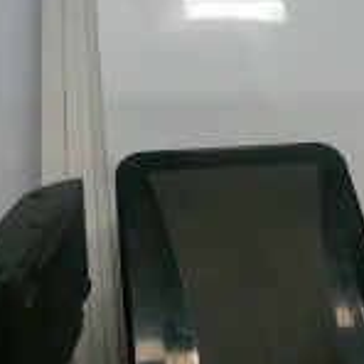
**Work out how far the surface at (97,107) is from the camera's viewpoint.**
6.0 inches

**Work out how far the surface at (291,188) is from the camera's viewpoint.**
4.4 inches

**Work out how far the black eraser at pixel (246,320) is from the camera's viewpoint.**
3.8 inches

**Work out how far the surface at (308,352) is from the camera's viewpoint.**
3.7 inches

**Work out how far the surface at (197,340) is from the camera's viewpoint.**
3.7 inches

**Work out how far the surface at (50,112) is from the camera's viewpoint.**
5.9 inches

